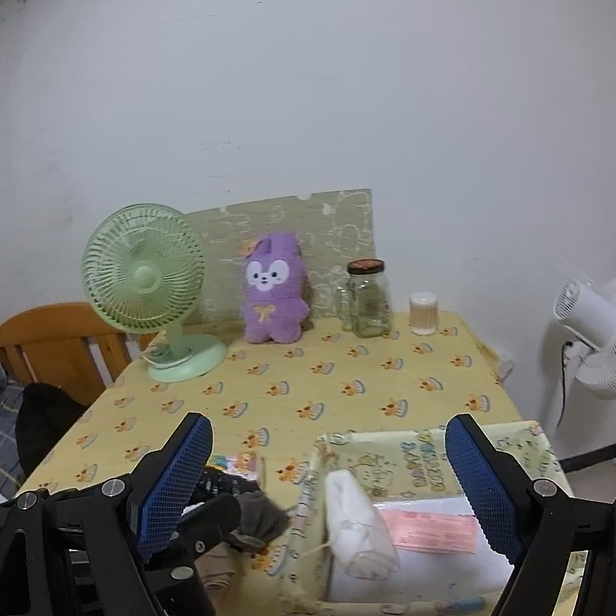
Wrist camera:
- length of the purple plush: 224mm
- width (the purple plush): 118mm
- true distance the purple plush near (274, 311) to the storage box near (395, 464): 440mm
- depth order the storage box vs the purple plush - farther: the purple plush
